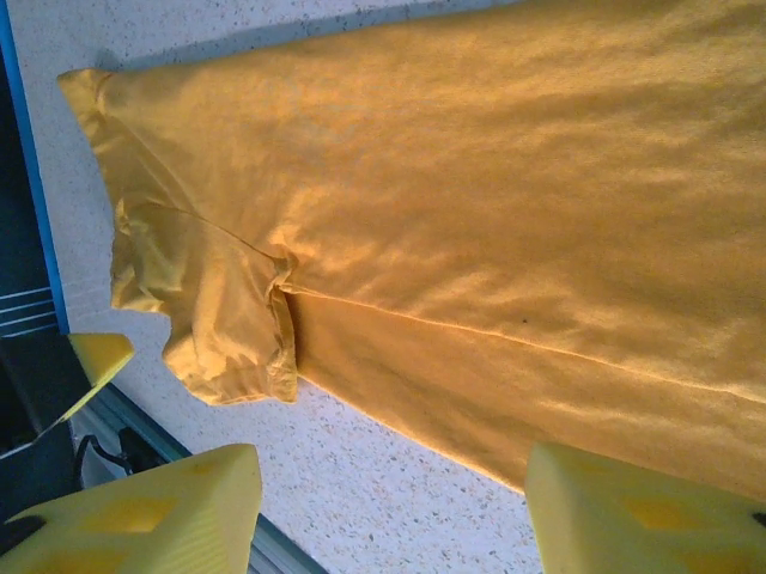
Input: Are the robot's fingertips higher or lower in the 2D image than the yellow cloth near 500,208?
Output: Lower
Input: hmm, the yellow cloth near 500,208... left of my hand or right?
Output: Right
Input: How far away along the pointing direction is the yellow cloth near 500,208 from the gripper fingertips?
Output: 0.118 metres
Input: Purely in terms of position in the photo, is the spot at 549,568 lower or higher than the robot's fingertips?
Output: Lower
